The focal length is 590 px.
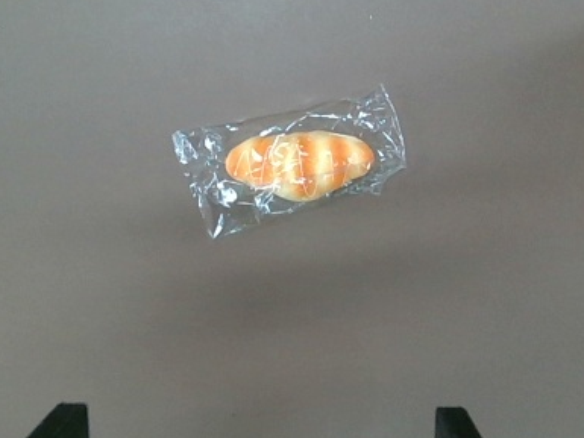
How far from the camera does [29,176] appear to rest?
0.537 m

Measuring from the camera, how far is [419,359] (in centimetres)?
58.4

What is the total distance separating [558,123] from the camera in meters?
0.535

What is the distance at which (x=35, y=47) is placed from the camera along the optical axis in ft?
1.677

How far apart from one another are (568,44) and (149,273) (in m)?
0.438

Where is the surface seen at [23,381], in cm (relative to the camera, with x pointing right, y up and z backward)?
(-26.3, -15.9, -58.4)

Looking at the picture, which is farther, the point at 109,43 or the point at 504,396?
the point at 504,396

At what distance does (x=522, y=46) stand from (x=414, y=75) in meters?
0.100

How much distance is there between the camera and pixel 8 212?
1.786 feet

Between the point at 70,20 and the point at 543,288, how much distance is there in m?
0.504

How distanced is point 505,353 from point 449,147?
217 millimetres

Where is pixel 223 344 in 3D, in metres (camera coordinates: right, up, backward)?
(-0.066, -0.122, -0.577)

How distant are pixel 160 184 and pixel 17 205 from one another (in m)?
0.133

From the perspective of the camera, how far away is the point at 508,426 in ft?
1.988

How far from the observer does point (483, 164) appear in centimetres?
54.3

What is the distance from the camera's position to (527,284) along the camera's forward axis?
0.570 metres

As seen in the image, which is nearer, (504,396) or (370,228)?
(370,228)

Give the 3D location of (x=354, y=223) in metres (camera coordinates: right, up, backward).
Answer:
(0.058, -0.004, -0.550)

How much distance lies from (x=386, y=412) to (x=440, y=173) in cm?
24.8

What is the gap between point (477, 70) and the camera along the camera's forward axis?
52.2cm

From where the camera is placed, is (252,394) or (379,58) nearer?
(379,58)
